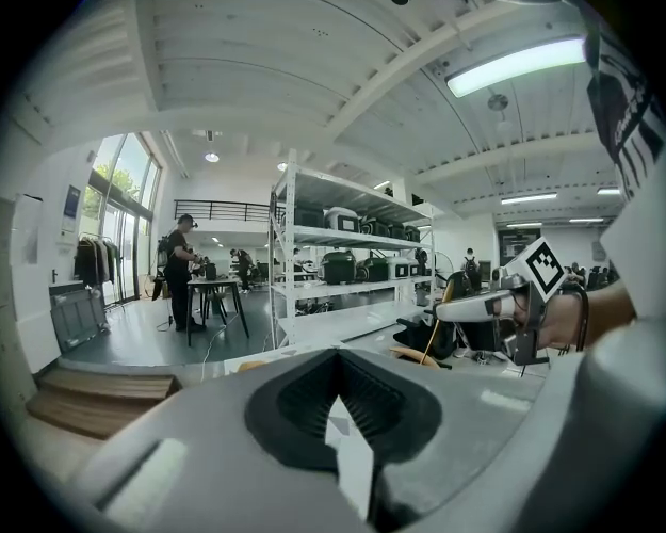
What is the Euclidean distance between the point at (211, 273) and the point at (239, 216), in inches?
Close to 192.2 inches.

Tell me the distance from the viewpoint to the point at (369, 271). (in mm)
I'd say 1473 millimetres.

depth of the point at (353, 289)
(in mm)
Maybe 1223 millimetres.

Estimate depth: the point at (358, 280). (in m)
Roughly 1.550 metres from the viewpoint.

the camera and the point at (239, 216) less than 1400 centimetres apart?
Yes

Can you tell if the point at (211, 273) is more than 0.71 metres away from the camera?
Yes

